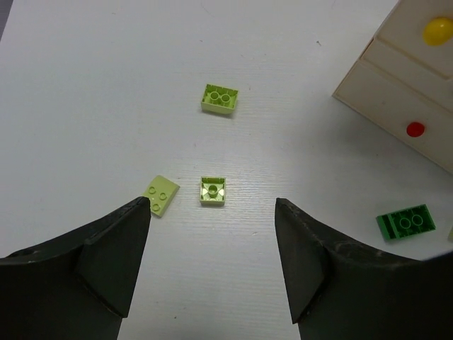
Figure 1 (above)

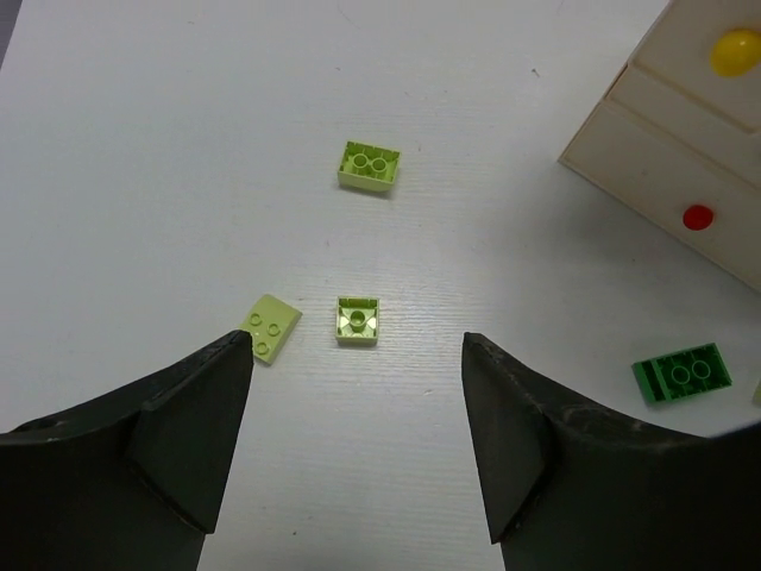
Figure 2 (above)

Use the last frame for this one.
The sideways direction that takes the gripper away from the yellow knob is left.
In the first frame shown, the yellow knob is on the right.
